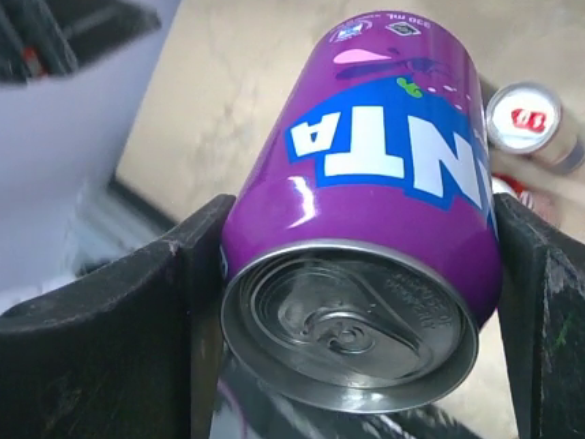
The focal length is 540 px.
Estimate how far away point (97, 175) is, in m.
0.837
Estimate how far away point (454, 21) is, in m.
0.562
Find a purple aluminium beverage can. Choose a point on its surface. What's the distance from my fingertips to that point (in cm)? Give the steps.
Where the fingertips would meet: at (363, 201), depth ≈ 15.0 cm
Purple aluminium beverage can: at (360, 246), depth ≈ 9.6 cm
Forward = object depth − fingertip depth = 9.6 − 15.0 = -5.4 cm
Right of the fingertips ≈ 0.0 cm
Down from the fingertips ≈ 0.2 cm
Total distance = √(forward² + right² + down²) = √((-5.4)² + 0.0² + 0.2²) = 5.4 cm
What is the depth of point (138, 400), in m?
0.078
